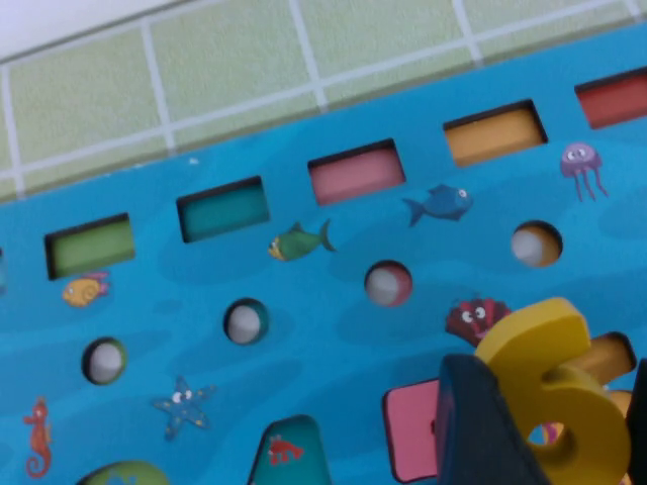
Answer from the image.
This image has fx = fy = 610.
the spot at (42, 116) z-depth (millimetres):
211
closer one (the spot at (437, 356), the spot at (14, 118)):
spot at (437, 356)
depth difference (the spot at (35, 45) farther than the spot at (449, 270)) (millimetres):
49
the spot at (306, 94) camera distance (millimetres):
205
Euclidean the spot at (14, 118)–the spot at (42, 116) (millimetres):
10
